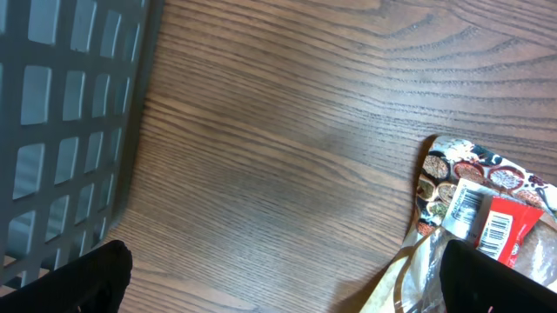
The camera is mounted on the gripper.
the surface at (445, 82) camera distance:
21cm
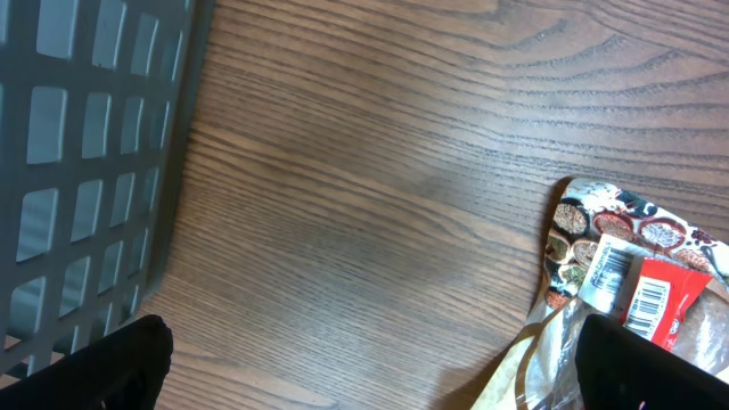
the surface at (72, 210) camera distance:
15cm
